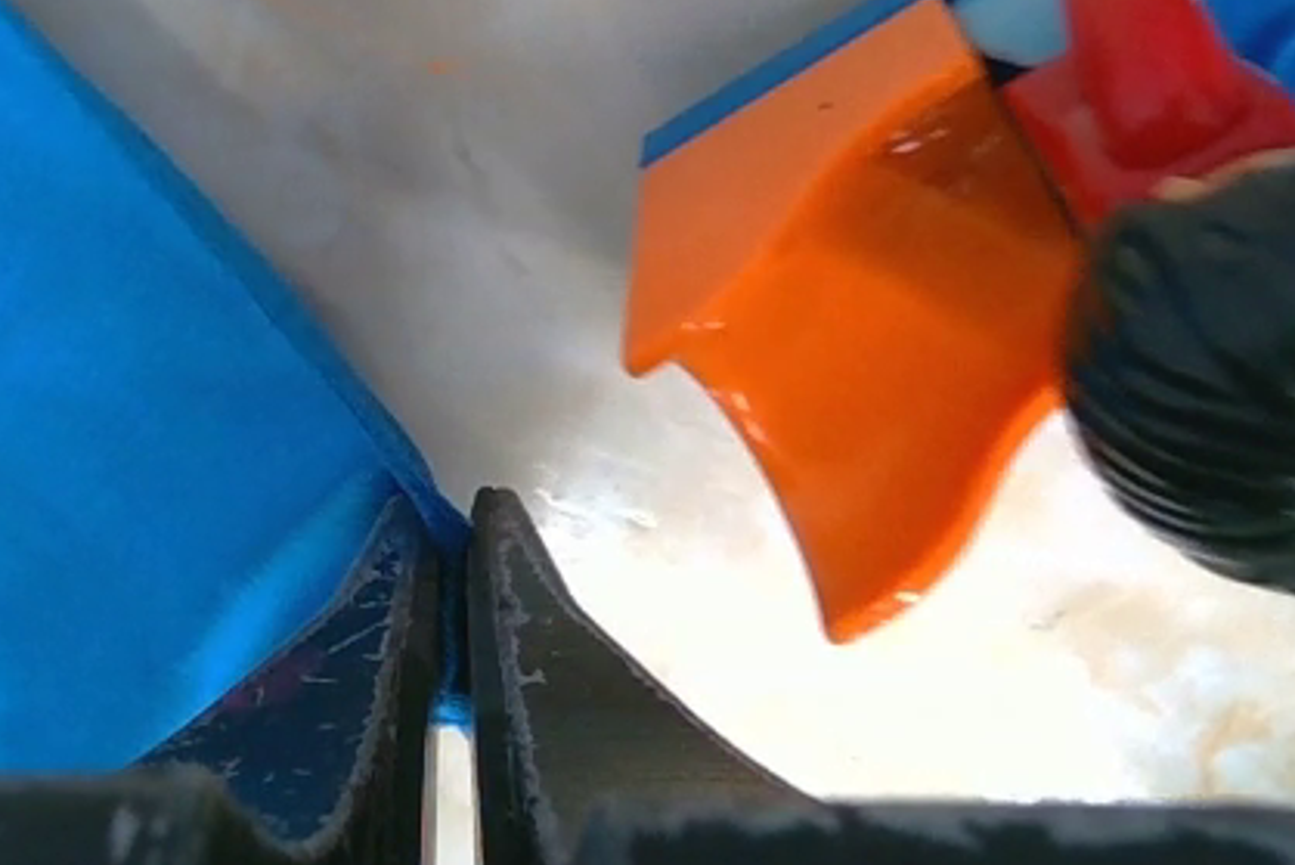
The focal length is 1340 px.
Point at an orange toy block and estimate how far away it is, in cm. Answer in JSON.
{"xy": [856, 252], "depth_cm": 10.4}
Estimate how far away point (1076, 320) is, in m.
0.076
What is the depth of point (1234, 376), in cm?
6.9
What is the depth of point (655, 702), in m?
0.088
